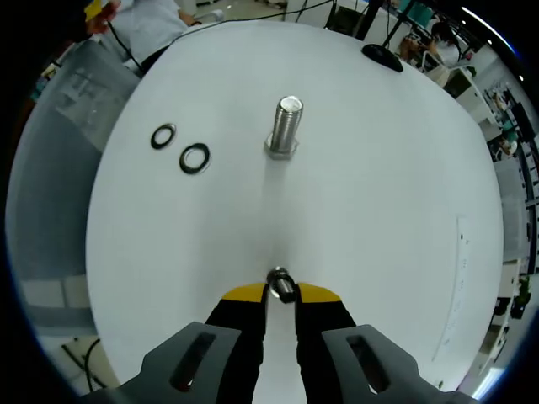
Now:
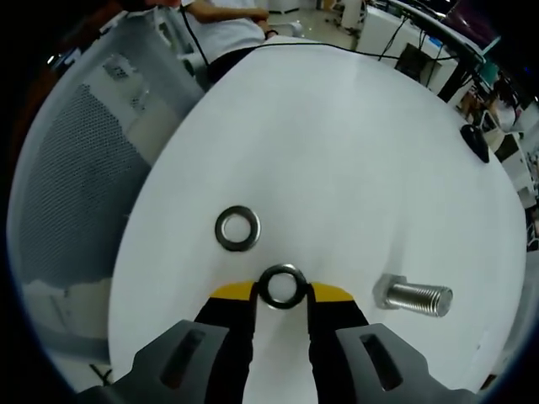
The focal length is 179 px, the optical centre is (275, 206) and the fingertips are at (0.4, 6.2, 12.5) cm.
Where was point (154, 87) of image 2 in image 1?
[103, 90]
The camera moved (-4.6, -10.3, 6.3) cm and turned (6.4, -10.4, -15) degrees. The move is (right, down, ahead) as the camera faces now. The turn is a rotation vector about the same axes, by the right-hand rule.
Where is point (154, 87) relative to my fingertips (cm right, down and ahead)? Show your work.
Same point in image 1: (103, 90)
Lens distortion: too large to triangulate
Depth by eye ≈ 13.8 cm
Right of the camera ≈ -14.1 cm
Down from the camera ≈ -13.9 cm
Offset = (right, down, depth) − fingertips = (-14.1, -13.9, 13.8) − (0.4, 6.2, 12.5) = (-14.5, -20.1, 1.3) cm
Between the fingers? no
